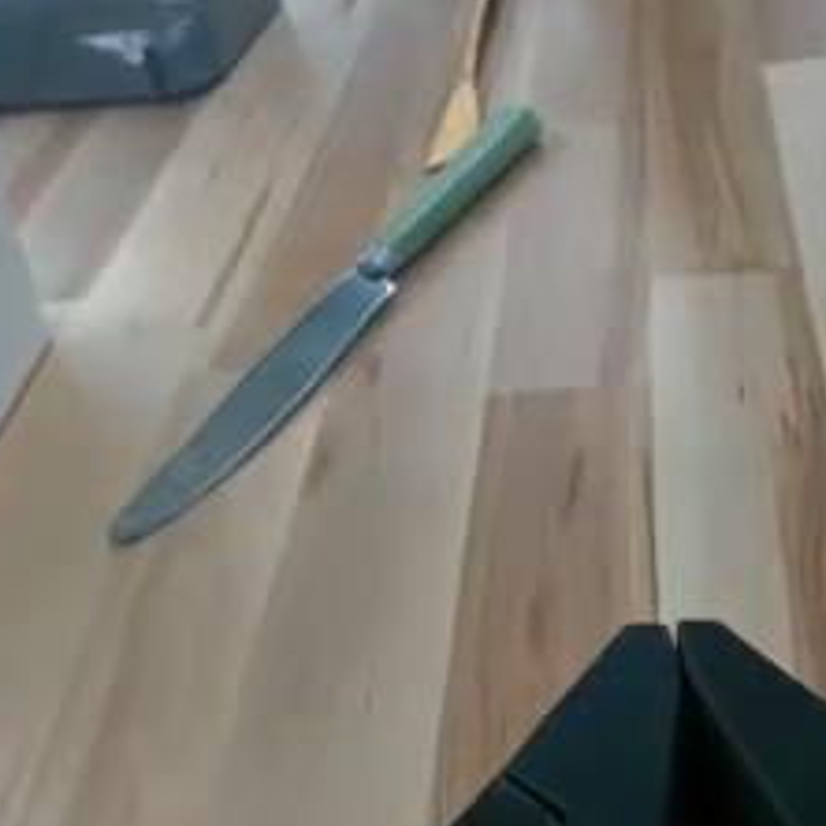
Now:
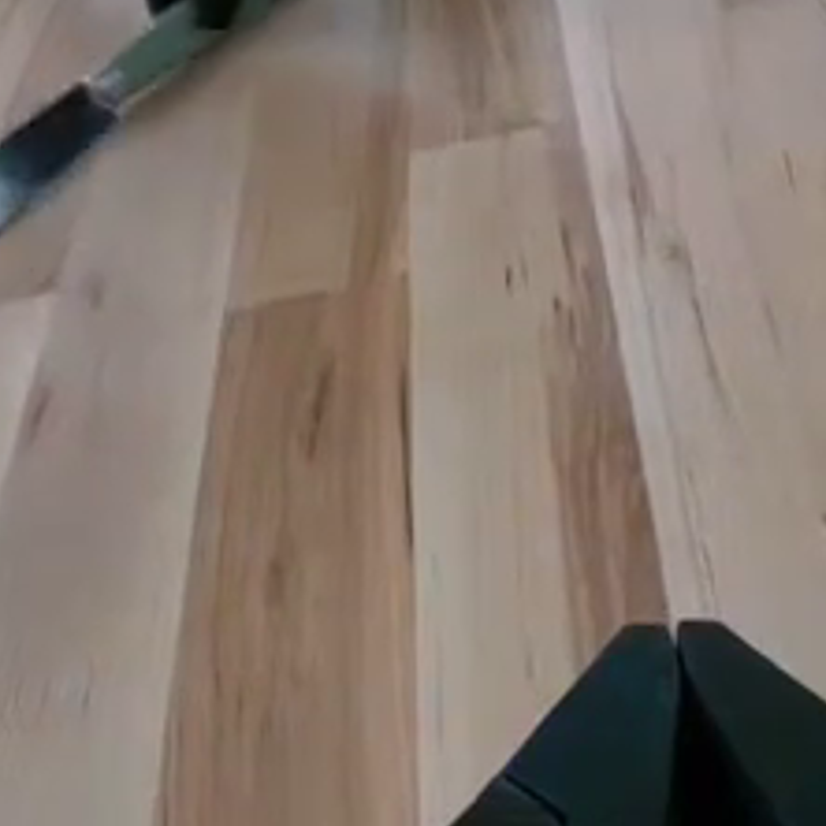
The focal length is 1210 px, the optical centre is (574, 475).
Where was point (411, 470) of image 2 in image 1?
[655, 545]
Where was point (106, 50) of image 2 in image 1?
[378, 165]
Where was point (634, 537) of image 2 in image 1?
out of view
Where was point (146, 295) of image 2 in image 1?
[418, 374]
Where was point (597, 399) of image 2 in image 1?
[822, 505]
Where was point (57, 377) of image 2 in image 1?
[340, 433]
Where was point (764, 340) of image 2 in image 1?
out of view
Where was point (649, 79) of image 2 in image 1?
out of view
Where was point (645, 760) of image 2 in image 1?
on the gripper
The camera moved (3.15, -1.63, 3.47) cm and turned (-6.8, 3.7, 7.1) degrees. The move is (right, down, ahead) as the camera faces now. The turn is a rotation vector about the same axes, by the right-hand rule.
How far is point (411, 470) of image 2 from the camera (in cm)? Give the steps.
Match in image 1: (655, 545)
Lens distortion: small
With the camera's turn undone = (655, 545) rotated by (6.8, -3.7, -7.1) degrees = (576, 396)
Shift in x = 576 − 411 = 165 px
Pixels from centre = 576 − 574 = 2 px
Depth = (focal length × move right − pixels from centre × move ahead) / shift = (1210 × 3.15 − 2 × 3.47) / 165 = (3811.5 − 6.94) / 165 = 3804.56 / 165 = 23.1 cm
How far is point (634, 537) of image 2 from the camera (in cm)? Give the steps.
Match in image 1: out of view, so can't triangulate
Depth by eye ≈ 21.0 cm
